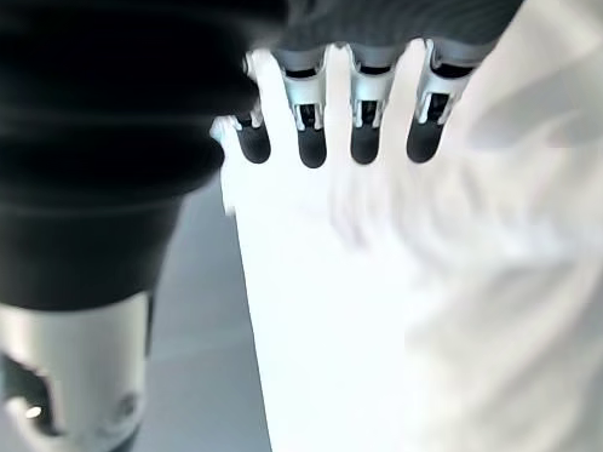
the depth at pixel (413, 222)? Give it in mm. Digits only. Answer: 315
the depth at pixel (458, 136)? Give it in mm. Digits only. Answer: 288
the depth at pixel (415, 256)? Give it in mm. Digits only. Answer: 314
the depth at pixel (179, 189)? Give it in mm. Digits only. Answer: 61
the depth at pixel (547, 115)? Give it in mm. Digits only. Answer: 265
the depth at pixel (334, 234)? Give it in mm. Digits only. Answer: 411
